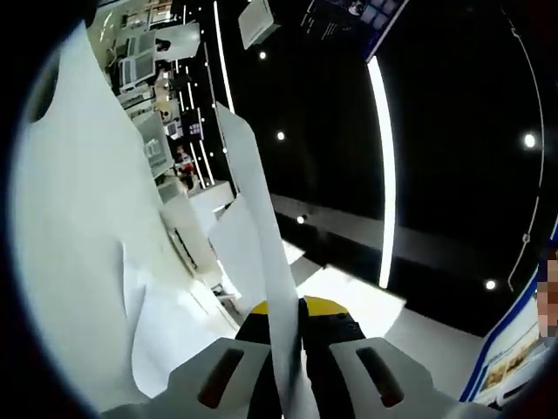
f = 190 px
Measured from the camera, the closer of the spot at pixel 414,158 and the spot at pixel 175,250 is the spot at pixel 175,250.
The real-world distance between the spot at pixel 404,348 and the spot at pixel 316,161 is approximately 3.04 m.
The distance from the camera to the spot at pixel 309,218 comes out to 3.48 m.
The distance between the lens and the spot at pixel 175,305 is 0.26 m.
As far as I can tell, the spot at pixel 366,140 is 2.02 m from the camera.
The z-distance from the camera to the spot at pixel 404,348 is 1.56 m.
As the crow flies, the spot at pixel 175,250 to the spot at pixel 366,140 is 2.20 m.
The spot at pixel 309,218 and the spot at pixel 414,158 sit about 2.21 m from each other.
